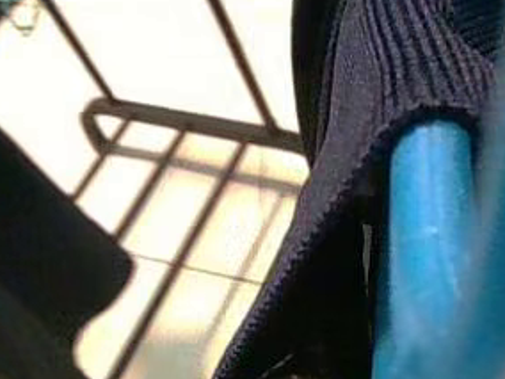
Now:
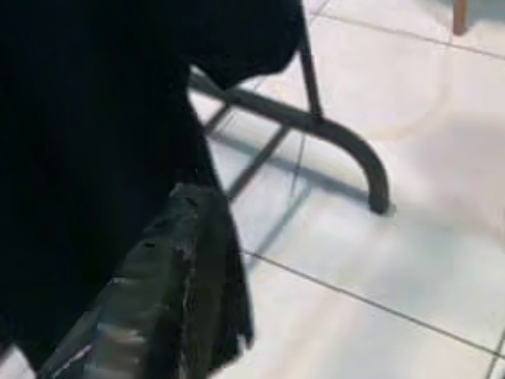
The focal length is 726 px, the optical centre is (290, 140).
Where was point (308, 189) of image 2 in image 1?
[279, 198]
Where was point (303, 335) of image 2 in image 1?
hidden
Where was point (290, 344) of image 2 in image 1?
hidden
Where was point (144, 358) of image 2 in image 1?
on the gripper
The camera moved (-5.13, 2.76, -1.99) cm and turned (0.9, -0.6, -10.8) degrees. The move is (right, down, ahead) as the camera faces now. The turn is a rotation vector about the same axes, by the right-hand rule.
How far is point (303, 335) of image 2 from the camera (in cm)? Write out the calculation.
Match in image 1: hidden, so can't triangulate
Depth ≈ 93.2 cm
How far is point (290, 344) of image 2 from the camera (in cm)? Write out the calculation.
Match in image 1: hidden, so can't triangulate
Depth ≈ 92.5 cm
